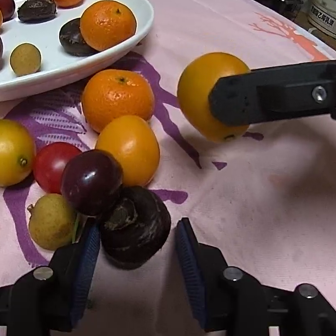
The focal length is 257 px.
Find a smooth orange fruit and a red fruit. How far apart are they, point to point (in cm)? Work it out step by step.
Smooth orange fruit: at (128, 149), depth ≈ 12.2 cm
Red fruit: at (53, 166), depth ≈ 11.8 cm
Difference in the image plane ≈ 3.7 cm
Depth difference = 12.2 − 11.8 = 0.4 cm
Distance = √(difference in the image plane² + depth difference²) = √(3.7² + 0.4²) = 3.7 cm
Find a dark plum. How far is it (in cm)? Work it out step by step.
Position in the image: (91, 183)
Opposite edges: (81, 214), (102, 150)
Apparent size = √((102 − 81)² + (214 − 150)²) = 67 px
Real size ≈ 2.7 cm
Distance from the camera = focal length × real size ÷ apparent size = 257 × 2.7 ÷ 67 = 10.4 cm
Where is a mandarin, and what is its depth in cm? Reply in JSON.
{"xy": [118, 99], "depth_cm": 14.1}
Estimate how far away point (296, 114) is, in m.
0.075
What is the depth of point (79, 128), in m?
0.168
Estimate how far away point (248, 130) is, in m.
0.179
